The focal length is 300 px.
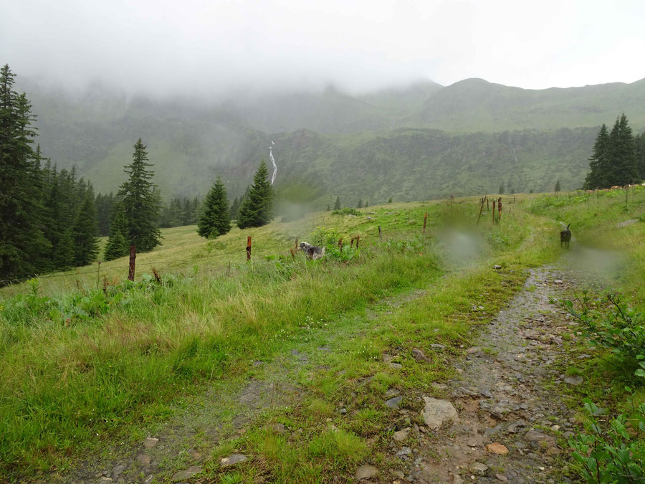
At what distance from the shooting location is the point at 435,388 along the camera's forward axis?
3.93 metres

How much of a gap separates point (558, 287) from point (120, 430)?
10170 mm

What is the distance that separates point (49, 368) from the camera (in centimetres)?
407

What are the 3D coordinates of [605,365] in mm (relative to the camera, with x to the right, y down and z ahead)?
(3691, 1609, 3898)

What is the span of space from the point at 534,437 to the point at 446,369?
142 centimetres

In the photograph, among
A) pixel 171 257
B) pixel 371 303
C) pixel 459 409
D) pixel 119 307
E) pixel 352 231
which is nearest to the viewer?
pixel 459 409

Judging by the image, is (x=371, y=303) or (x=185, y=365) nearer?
(x=185, y=365)

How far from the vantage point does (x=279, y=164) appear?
49.1 metres

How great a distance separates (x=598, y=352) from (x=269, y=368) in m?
4.90

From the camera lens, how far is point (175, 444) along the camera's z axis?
3211 mm

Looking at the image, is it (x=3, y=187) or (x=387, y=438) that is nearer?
(x=387, y=438)

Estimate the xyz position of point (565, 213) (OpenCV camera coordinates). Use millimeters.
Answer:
(17976, -2124, 22125)

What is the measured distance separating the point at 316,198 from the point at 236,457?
14.7 m

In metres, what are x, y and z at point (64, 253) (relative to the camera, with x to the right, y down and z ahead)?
(-35.56, 1.58, 41.09)

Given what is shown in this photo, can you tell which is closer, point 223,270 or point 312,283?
point 312,283

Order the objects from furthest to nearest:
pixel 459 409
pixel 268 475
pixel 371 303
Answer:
pixel 371 303
pixel 459 409
pixel 268 475

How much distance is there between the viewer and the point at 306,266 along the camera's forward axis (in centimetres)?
927

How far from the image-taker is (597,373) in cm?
386

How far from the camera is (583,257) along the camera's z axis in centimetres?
1146

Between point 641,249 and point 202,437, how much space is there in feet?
39.5

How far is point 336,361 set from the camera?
4.73 metres

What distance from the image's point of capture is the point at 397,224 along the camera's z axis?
23.7 m

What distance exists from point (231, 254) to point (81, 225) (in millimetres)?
35977
